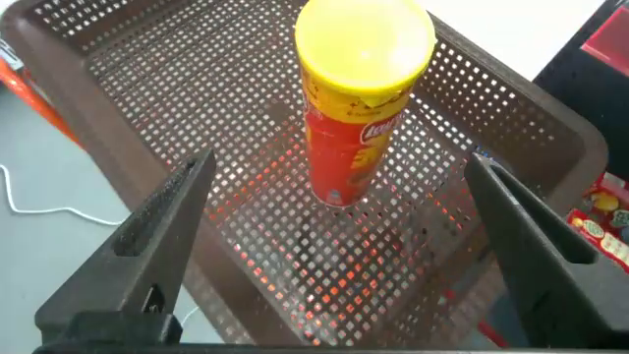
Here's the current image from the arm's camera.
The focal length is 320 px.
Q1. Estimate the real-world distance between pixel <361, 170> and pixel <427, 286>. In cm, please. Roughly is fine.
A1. 15

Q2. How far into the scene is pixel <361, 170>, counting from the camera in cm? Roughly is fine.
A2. 25

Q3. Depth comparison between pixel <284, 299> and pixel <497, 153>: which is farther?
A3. pixel <497, 153>

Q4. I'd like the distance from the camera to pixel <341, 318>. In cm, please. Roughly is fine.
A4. 31

